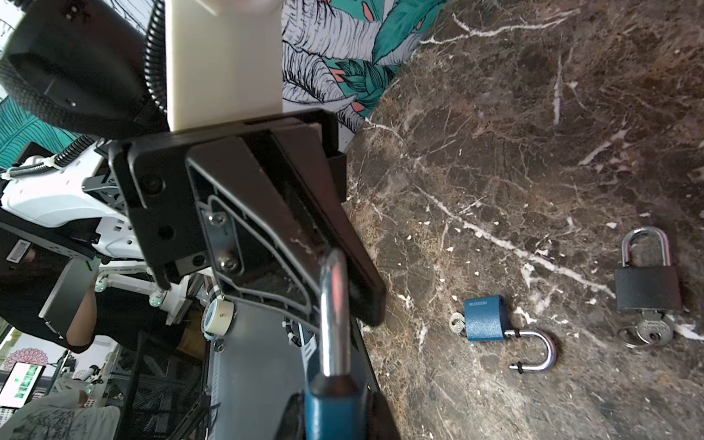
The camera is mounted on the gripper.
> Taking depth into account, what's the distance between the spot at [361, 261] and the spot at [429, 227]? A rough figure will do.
Around 33 cm.
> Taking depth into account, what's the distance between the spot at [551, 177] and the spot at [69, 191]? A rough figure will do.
Around 44 cm.
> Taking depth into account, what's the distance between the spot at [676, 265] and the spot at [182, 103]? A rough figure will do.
Around 31 cm.
